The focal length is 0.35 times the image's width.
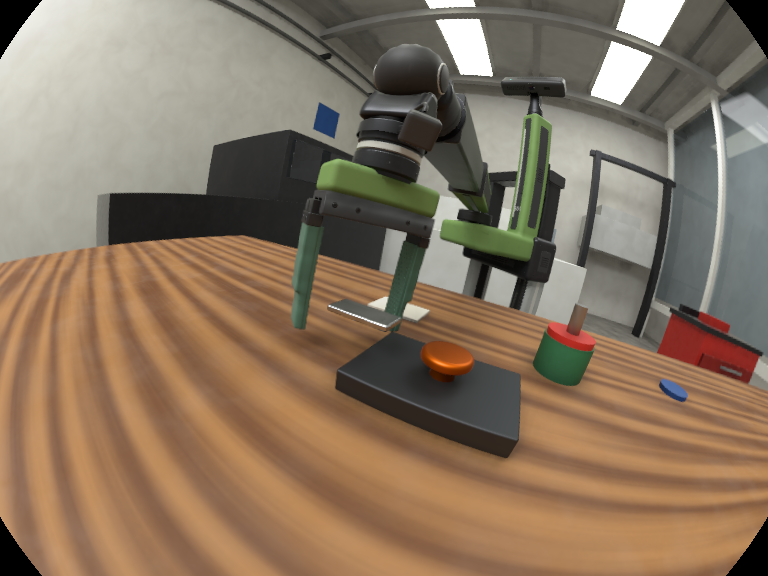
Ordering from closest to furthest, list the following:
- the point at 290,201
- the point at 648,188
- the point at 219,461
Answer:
1. the point at 219,461
2. the point at 290,201
3. the point at 648,188

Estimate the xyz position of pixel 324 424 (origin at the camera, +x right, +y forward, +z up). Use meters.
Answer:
(-0.039, 0.160, -0.090)

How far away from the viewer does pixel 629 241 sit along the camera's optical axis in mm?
3557

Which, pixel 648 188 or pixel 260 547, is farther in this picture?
pixel 648 188

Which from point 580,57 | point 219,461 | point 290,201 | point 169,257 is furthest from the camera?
point 580,57

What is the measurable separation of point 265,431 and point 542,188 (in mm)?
1069

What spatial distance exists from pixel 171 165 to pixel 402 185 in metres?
3.77

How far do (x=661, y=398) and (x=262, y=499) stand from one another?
463mm

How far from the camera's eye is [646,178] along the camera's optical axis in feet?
11.77

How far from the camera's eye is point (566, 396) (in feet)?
0.73

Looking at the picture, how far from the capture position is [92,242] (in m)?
1.72

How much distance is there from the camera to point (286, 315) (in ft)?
1.04

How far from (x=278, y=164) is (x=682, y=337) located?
3.35 metres

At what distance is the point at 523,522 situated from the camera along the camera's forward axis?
3.69 inches

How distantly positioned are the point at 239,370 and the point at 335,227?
2.38 metres

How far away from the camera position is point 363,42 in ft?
13.04

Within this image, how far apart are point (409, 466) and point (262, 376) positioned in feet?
0.43

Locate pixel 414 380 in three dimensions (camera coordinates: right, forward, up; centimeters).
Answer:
(2.3, 19.7, -7.1)

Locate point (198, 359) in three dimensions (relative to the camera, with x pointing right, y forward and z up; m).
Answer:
(-0.159, 0.188, -0.061)

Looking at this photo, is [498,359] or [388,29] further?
[388,29]

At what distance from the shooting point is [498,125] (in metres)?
4.99

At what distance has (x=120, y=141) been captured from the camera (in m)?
1.66

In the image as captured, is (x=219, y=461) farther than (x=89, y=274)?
No
